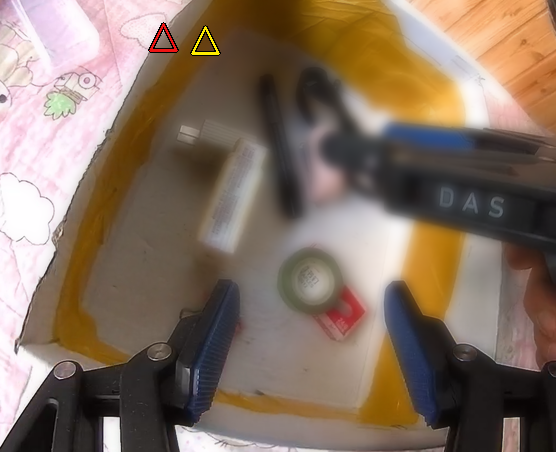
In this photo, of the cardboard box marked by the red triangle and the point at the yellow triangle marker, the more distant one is the point at the yellow triangle marker.
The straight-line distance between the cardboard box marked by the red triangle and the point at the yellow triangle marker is 9.4 cm.
